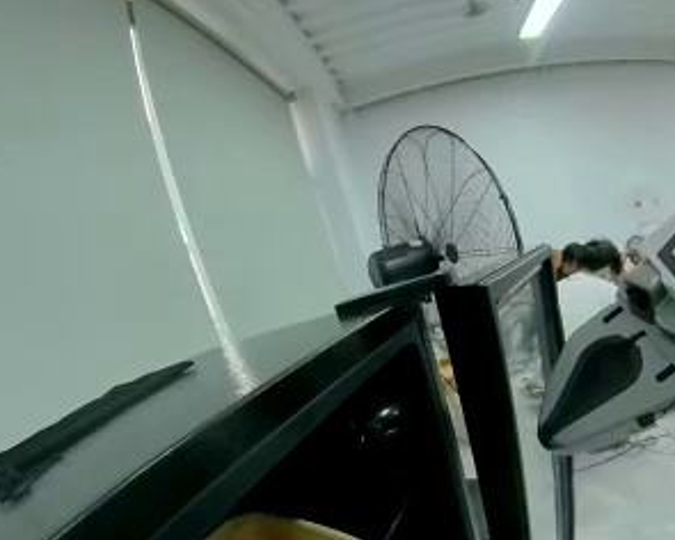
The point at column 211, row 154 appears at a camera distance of 1.71 m.
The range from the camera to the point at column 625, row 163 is 3.06 m.
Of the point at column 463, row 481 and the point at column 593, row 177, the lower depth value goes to the point at column 463, row 481.
